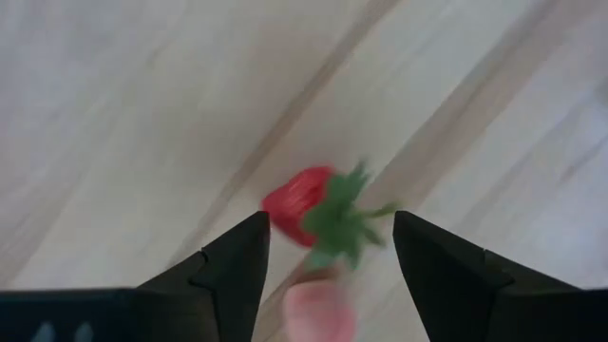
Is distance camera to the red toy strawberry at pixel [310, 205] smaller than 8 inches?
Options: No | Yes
Yes
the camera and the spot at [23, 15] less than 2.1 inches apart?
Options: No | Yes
No
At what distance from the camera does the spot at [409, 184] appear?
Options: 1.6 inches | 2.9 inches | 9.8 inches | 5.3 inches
5.3 inches
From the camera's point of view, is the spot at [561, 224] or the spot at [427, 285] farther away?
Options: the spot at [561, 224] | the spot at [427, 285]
the spot at [561, 224]
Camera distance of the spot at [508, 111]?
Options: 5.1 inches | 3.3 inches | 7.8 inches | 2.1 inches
5.1 inches
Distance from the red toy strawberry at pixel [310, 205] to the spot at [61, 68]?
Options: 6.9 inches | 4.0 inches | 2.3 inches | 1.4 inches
4.0 inches
